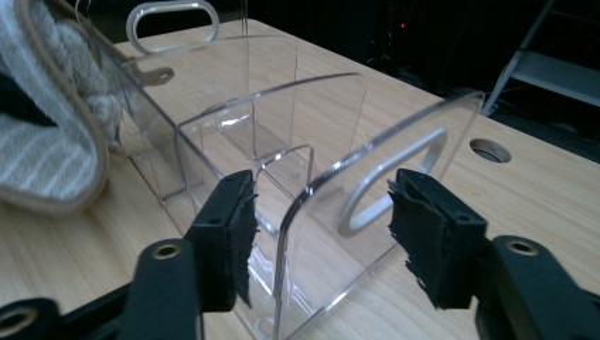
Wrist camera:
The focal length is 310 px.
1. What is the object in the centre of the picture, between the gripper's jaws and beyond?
A clear plastic divided bin
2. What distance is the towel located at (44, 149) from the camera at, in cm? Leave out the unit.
19.8
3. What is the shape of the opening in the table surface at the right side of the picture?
Round
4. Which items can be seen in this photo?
The photo shows a clear plastic bin with dividers and handles, a grey fabric item with tan edging, a wooden table with a hole in it, and a pair of black gripper jaws.
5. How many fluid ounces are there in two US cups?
There are 16 US fluid ounces in two US cups.
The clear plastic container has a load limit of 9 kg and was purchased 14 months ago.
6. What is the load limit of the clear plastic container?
The load limit of the clear plastic container is 9 kg.
